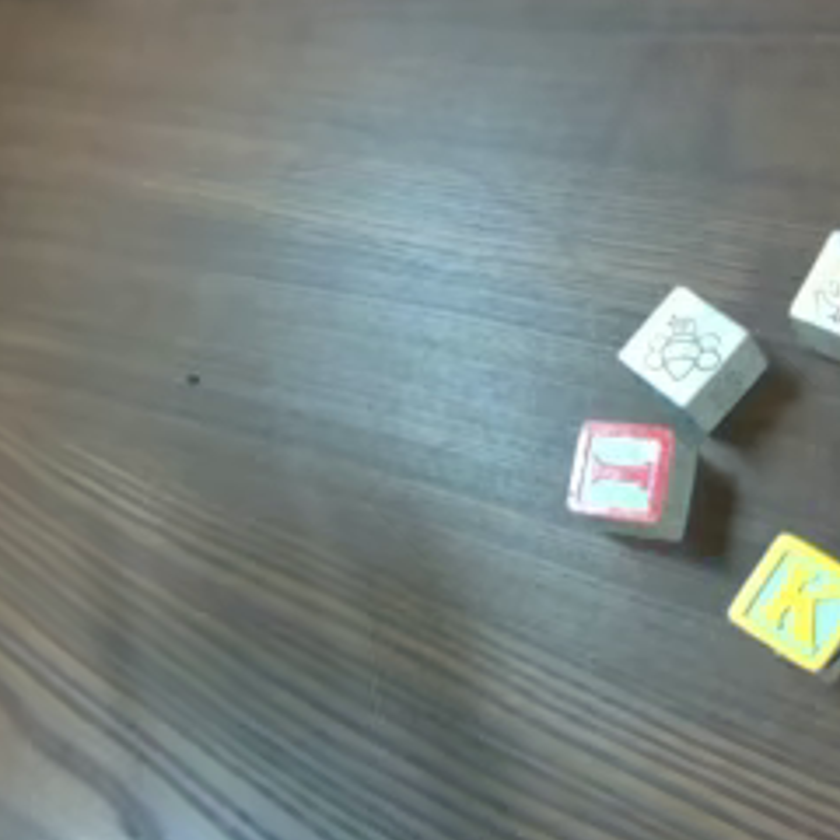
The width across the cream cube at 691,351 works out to 0.036 metres.
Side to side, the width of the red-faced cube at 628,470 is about 0.035 metres.
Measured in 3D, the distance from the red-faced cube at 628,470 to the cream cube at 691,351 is 0.041 metres.
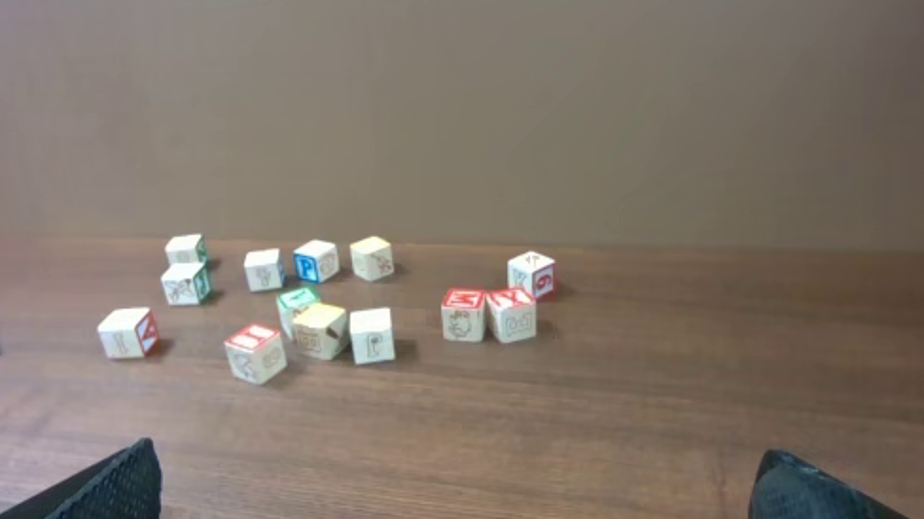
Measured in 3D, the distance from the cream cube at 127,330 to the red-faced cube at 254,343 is 0.118 metres.
